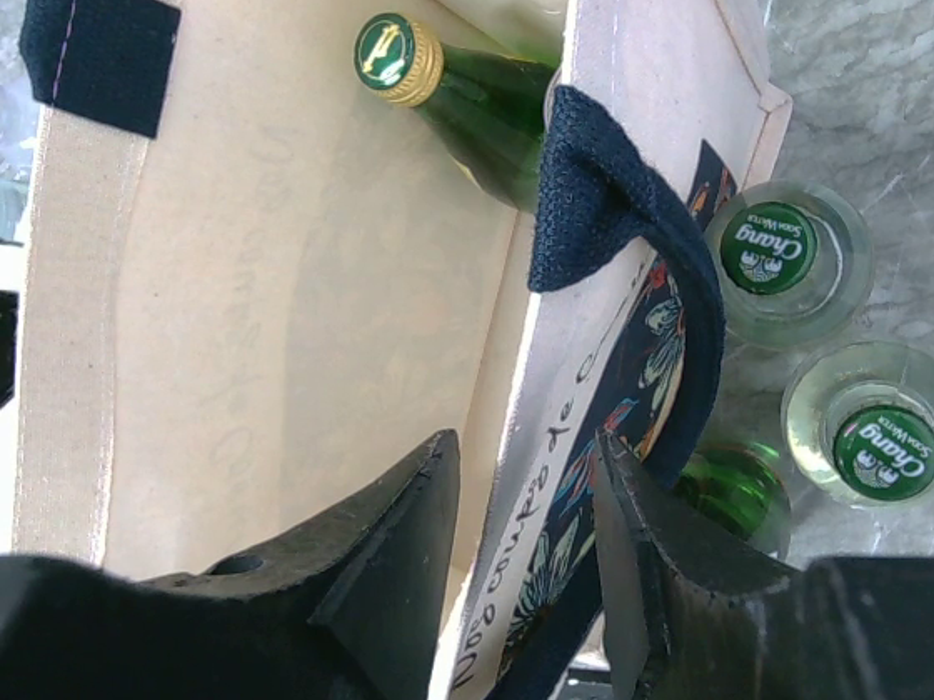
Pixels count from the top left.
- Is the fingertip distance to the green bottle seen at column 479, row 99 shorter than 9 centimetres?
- No
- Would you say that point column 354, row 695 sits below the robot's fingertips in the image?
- Yes
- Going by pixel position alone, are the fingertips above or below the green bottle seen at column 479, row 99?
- Below
